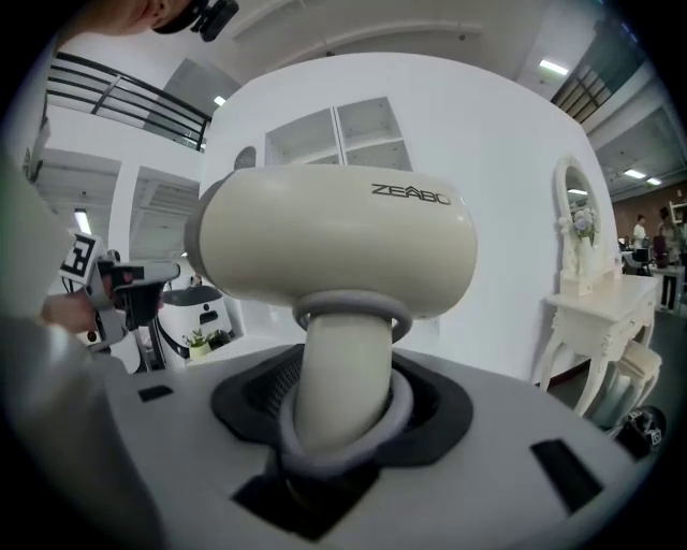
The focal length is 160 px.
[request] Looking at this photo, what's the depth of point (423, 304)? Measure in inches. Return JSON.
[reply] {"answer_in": 3.2}
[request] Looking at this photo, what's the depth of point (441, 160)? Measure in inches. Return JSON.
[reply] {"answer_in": 25.0}
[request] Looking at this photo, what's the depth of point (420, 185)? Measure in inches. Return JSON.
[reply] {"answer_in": 3.0}
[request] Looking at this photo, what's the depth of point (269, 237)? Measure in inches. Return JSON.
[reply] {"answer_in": 2.8}
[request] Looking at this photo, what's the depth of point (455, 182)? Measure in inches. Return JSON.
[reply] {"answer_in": 25.6}
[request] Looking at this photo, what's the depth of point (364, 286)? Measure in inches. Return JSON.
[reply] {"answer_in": 3.0}
